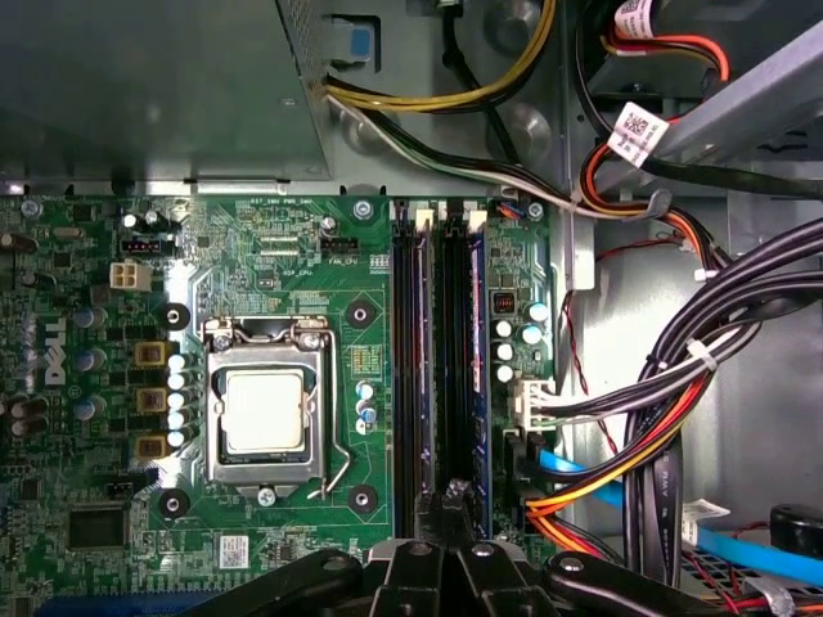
Query: For my lab report, what is the width of the processor socket?
Result: ~31 mm
Query: What's the distance between the processor socket at (264, 410) and the green motherboard at (277, 259)?
Result: ~61 mm
Query: Give me the range from the camera to the processor socket.
Result: ~200 mm
Query: Camera-to-green motherboard range?
Result: ~209 mm
